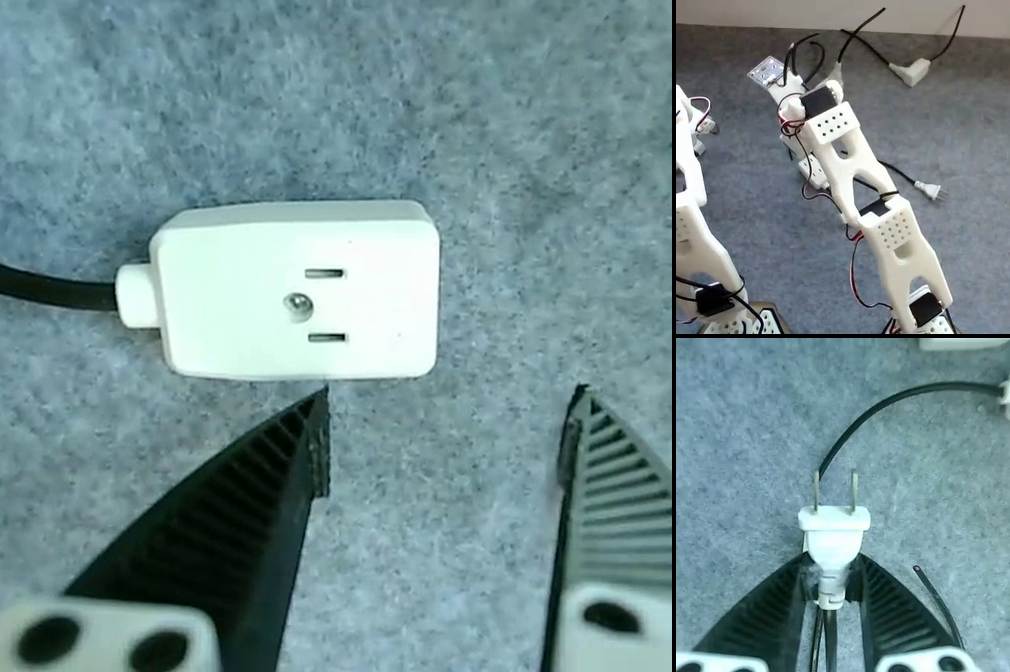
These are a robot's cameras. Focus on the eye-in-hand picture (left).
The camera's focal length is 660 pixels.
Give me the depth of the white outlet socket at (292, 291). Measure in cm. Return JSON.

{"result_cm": 11.6}

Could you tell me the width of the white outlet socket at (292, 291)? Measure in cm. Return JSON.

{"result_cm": 3.2}

